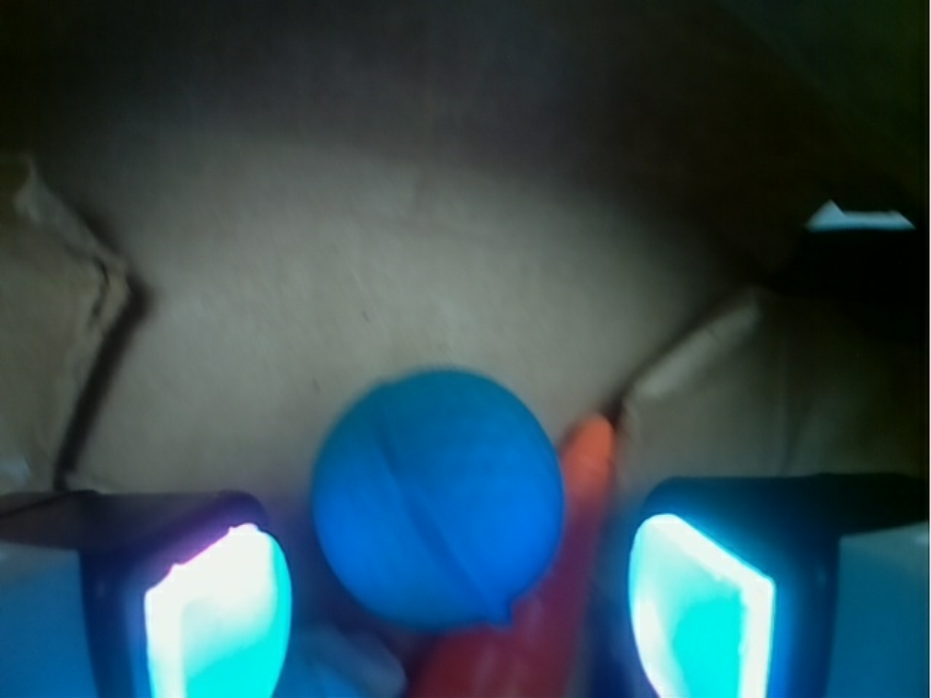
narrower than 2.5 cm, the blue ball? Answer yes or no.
No.

